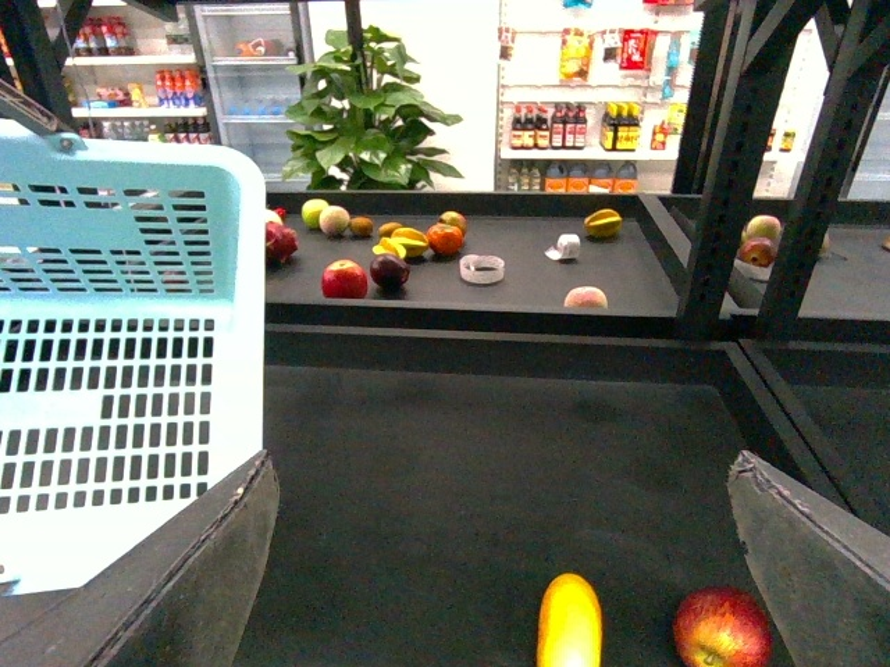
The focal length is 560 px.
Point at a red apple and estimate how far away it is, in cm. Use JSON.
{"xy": [344, 278], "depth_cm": 106.8}
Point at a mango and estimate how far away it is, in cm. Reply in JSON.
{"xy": [569, 623], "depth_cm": 47.8}
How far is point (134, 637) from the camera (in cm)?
6.2
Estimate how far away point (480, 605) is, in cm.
55.6
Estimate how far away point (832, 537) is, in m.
0.07
